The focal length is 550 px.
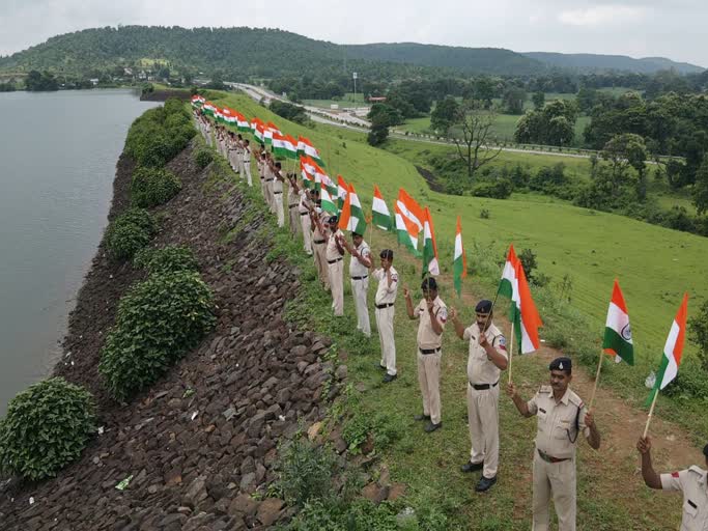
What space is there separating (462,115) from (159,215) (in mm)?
45016

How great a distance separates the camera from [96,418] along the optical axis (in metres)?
12.5

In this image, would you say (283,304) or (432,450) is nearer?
(432,450)

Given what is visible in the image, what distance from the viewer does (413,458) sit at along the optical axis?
7116 mm

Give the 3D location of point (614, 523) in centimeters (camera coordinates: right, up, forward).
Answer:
(286, -283, 596)

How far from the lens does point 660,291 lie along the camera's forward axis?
23.5 m

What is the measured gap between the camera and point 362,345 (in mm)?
9983

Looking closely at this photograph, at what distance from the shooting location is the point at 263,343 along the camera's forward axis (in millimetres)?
11826

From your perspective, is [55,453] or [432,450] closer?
[432,450]

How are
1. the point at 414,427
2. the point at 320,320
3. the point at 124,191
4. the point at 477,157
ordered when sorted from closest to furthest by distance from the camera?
the point at 414,427 < the point at 320,320 < the point at 124,191 < the point at 477,157

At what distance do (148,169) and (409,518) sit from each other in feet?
99.0

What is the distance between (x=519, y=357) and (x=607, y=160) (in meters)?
47.4

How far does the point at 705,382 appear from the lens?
8564 millimetres

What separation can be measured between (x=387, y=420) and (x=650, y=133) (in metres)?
63.4

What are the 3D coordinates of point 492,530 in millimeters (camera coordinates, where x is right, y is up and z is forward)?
(1511, -2880, 5927)

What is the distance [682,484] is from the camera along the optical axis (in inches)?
178

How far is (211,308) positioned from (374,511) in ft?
30.9

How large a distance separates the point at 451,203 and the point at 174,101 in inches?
1230

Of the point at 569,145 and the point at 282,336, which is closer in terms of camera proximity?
the point at 282,336

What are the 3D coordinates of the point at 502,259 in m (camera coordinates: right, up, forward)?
(5.42, 0.21, 19.92)

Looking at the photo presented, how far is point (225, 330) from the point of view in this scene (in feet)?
45.4

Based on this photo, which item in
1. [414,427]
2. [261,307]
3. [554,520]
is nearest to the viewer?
[554,520]

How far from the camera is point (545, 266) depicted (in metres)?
24.3
